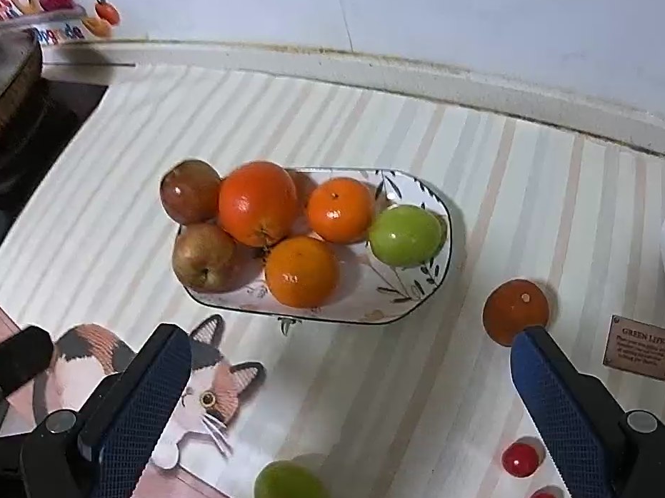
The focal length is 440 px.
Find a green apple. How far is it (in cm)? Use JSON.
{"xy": [406, 233], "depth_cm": 36.6}
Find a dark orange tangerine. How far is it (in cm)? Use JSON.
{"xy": [517, 312], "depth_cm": 31.3}
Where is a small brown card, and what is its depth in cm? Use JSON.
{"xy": [642, 353], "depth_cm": 31.5}
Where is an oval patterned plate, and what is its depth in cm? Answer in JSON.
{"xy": [410, 303], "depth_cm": 36.0}
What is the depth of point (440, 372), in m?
0.347
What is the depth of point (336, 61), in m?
0.523
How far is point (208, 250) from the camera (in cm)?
37.3
